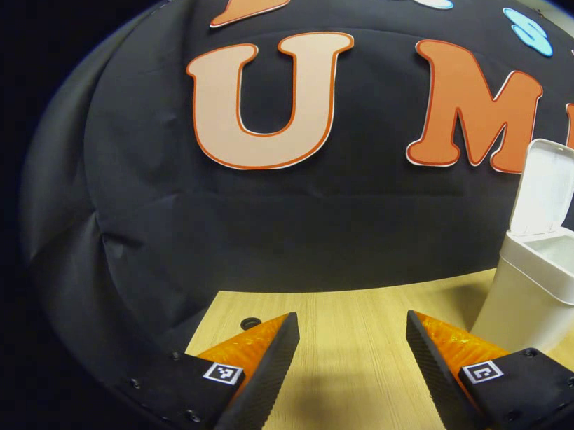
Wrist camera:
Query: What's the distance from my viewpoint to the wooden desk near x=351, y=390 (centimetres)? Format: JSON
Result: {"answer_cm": 29.2}
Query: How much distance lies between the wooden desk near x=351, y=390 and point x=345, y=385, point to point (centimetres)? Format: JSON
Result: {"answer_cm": 1.8}
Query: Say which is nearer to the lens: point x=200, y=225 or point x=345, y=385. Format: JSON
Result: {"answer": "point x=345, y=385"}
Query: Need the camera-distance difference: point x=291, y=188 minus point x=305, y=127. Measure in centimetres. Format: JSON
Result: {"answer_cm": 6.7}
